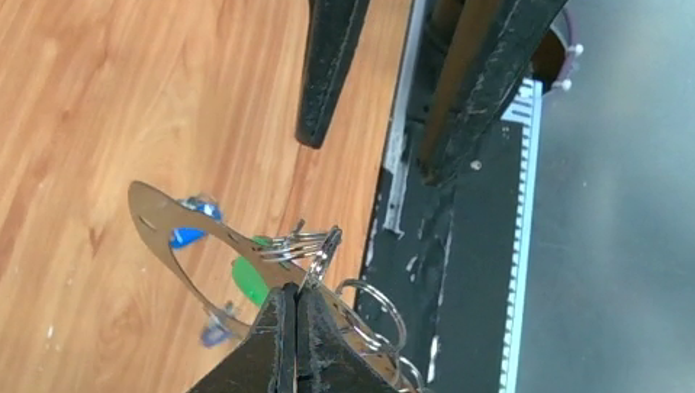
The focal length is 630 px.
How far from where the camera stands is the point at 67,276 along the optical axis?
0.45m

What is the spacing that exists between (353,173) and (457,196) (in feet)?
0.29

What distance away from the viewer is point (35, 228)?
1.497 ft

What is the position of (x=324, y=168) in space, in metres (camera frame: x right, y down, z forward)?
(-0.020, -0.022, 0.521)

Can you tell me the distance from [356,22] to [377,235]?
396 mm

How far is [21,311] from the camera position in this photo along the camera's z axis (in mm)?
432

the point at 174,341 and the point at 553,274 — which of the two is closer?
the point at 174,341

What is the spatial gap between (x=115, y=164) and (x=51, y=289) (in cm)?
10.9

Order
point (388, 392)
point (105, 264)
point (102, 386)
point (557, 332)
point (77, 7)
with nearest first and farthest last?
1. point (388, 392)
2. point (102, 386)
3. point (105, 264)
4. point (557, 332)
5. point (77, 7)

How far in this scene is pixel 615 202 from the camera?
1.823ft

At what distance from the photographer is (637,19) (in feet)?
2.11

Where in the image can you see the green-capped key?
(251,276)

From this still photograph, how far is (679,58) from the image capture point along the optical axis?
63.3 centimetres

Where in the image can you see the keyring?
(312, 244)

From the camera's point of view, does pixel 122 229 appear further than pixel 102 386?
Yes

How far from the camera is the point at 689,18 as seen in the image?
657 millimetres

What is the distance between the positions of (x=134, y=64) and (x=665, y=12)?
51.7 centimetres

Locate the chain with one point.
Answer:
[382,313]

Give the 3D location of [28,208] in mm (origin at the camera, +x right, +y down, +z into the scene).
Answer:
(-244, 9, 461)

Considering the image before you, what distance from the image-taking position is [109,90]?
1.680ft
